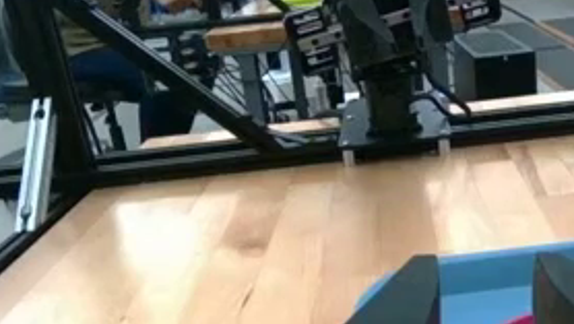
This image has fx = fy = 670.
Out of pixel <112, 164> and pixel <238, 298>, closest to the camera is pixel <238, 298>.
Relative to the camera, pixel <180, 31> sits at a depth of 217.0 centimeters.
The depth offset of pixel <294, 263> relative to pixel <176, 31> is -163.8 centimeters.
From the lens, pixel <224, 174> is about 77.1 centimeters away.
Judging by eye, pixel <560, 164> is 62.2 centimeters from the camera.
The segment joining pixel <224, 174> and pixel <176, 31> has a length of 148.4 centimeters.
